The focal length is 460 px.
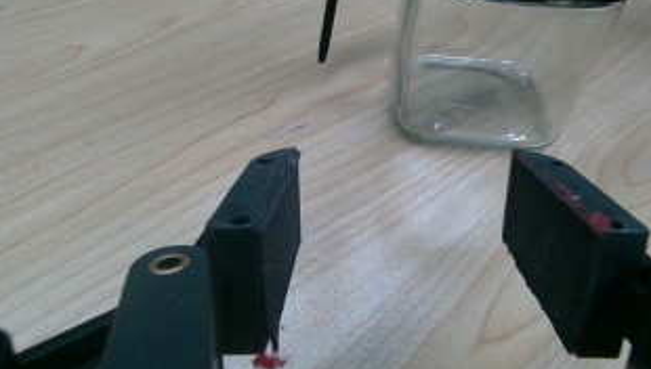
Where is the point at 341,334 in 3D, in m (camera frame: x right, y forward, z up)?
(0.005, 0.132, -0.043)

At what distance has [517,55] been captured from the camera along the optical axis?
15.1cm

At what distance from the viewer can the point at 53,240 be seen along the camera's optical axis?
153mm

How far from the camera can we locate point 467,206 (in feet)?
0.537

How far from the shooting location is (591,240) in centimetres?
6.8

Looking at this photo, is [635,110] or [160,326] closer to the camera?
[160,326]

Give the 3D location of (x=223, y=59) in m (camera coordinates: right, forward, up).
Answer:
(-0.049, 0.224, 0.061)

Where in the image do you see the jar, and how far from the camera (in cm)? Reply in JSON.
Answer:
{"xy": [502, 45], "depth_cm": 14.8}

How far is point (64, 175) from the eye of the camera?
172mm

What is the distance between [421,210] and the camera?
163 millimetres

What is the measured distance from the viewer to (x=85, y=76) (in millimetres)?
213

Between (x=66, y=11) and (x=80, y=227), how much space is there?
15.6 centimetres

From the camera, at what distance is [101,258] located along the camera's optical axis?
148 millimetres

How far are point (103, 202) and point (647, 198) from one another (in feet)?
0.659

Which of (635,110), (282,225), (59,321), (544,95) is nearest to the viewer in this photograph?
(282,225)

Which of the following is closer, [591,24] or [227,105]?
[591,24]

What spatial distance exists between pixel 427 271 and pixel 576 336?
74 mm

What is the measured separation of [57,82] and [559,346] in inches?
8.78
